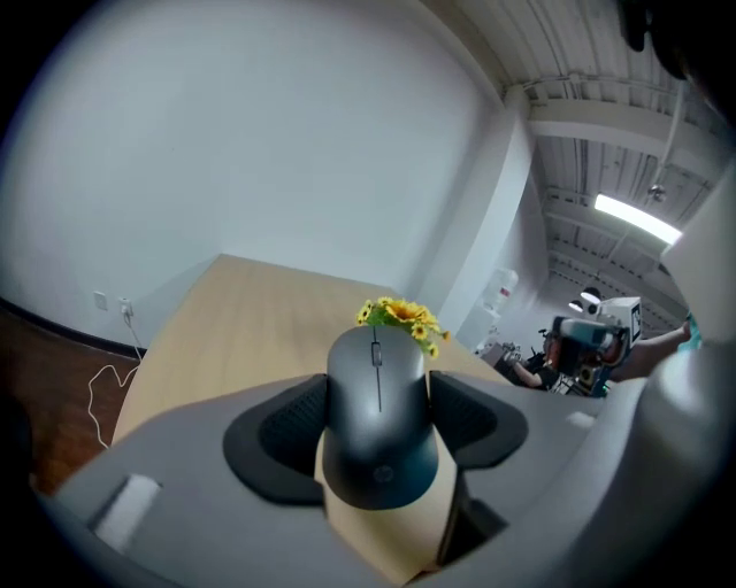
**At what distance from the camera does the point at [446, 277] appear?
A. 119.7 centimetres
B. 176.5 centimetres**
A. 119.7 centimetres

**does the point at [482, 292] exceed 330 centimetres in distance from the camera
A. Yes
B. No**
B. No

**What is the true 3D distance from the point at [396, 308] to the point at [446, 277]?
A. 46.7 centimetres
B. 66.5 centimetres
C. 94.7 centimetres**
C. 94.7 centimetres

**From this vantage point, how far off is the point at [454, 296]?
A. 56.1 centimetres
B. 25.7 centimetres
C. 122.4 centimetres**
C. 122.4 centimetres

